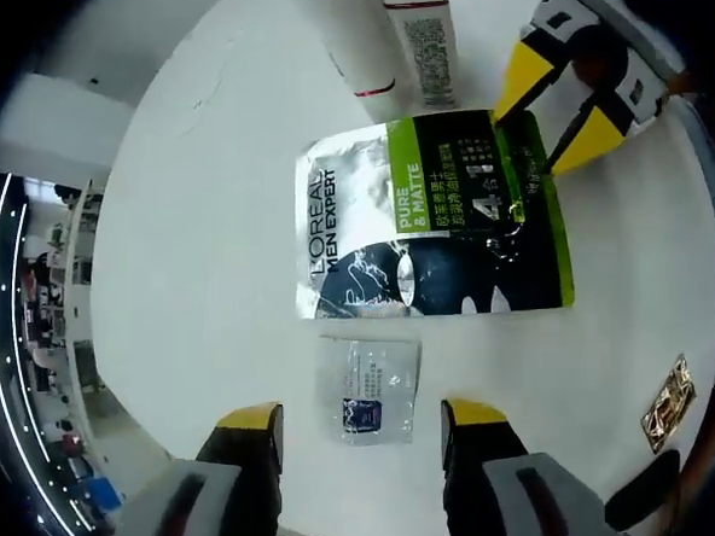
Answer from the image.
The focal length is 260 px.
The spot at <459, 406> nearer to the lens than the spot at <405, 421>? Yes.
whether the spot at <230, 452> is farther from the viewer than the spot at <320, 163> No.
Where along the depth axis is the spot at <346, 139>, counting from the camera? 15.5 centimetres.
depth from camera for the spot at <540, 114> 11.2 centimetres.
